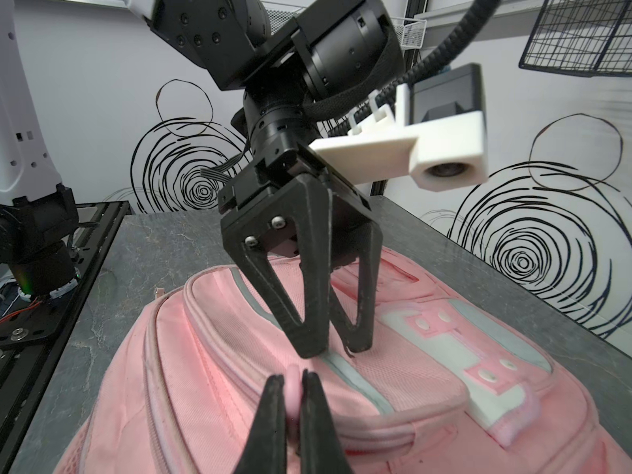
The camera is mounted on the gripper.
The point at x=216, y=276 is at a depth of 0.190 meters.
Between the point at x=16, y=231 and the point at x=148, y=445, the nearer to the camera turns out to be the point at x=148, y=445.
Relative to the camera, the point at x=254, y=16 sits at a depth of 0.179 meters.
From the camera's viewpoint, the closer of the point at x=315, y=333 and the point at x=185, y=356 is the point at x=315, y=333.
